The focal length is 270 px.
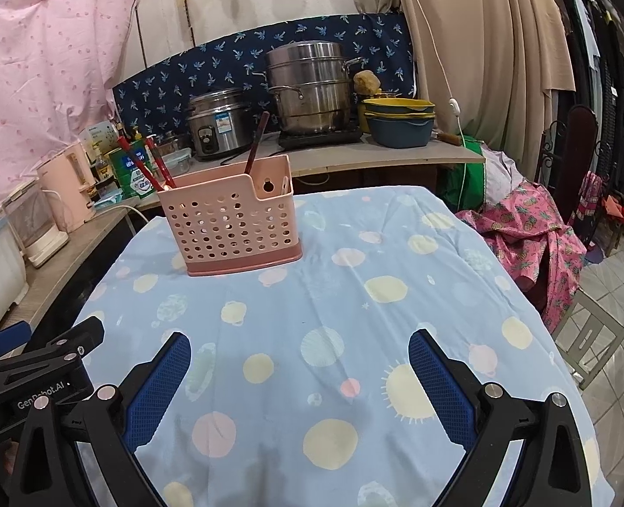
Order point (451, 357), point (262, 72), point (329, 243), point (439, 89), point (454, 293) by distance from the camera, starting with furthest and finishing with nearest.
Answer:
point (262, 72) > point (439, 89) > point (329, 243) > point (454, 293) > point (451, 357)

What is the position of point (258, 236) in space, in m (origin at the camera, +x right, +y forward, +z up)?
(-0.074, 0.371, 0.024)

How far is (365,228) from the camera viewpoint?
17.75 inches

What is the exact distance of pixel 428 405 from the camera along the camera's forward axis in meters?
0.200

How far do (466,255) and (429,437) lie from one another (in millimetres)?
273

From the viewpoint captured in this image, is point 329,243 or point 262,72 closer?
point 329,243

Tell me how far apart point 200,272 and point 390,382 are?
1.031ft

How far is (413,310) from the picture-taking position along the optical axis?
11.54 inches

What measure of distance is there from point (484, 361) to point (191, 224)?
39.7cm

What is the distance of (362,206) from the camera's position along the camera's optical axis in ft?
1.694

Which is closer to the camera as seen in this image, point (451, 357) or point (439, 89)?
point (451, 357)

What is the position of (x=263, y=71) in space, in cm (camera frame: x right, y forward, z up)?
(-20.2, 97.6, 79.6)

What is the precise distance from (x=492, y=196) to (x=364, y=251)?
2.223 feet

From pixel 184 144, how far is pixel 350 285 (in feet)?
3.474

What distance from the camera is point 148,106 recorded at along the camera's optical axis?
1009 millimetres

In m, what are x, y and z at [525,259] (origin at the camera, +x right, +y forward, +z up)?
(0.612, 0.596, -0.013)

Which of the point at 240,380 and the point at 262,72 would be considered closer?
the point at 240,380

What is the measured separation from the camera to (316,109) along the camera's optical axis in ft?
2.553

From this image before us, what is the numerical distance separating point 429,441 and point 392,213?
1.298 ft

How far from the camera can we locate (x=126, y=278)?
0.400m

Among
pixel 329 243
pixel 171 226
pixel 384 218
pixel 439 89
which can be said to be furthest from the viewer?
pixel 439 89

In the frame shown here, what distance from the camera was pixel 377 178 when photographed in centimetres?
81.5

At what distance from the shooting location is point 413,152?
0.724 metres
